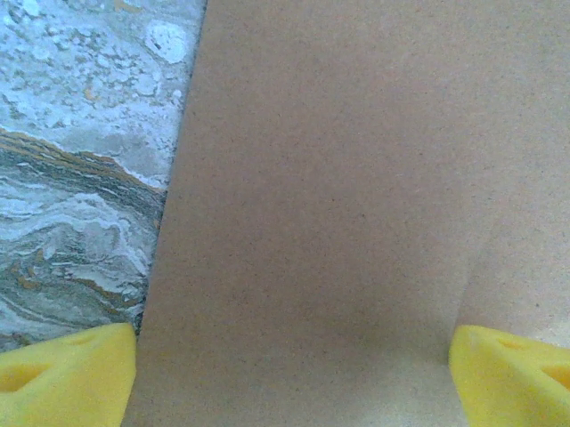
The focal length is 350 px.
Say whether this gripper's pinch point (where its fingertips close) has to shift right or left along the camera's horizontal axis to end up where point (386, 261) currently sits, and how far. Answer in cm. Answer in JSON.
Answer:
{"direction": "right", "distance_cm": 2.7}

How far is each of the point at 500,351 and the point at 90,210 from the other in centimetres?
10.0

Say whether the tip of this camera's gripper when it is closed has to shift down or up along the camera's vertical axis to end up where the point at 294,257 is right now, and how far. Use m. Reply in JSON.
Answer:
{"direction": "up", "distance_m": 0.023}

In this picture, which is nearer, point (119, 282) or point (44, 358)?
point (44, 358)

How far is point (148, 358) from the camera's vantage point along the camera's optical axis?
94 mm

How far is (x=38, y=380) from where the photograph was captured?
0.06 m

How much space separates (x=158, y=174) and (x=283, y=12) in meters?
0.06

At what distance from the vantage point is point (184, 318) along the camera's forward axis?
95 millimetres

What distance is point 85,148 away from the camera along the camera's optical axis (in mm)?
85

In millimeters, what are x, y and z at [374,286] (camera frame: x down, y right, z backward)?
(21, 25, -102)

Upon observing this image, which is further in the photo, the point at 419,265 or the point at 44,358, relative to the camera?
the point at 419,265

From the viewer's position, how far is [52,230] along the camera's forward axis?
0.08 m

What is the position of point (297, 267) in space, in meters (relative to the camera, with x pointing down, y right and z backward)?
(0.015, 0.002, -0.099)

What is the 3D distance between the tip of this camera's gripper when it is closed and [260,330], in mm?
11

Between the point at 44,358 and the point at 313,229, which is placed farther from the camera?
the point at 313,229

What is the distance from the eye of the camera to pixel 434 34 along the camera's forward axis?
9.8 centimetres

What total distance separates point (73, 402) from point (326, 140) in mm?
84

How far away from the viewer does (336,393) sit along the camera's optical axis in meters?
0.10

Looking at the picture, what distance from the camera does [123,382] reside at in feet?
0.28

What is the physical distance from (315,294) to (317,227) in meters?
0.02

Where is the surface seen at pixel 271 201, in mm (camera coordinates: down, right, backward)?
(-3, -5, -97)

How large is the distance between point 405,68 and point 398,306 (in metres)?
0.07

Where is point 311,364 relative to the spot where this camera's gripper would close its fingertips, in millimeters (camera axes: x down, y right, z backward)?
(8, 5, -8)

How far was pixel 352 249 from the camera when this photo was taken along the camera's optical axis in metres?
0.10

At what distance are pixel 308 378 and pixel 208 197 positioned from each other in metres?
0.06
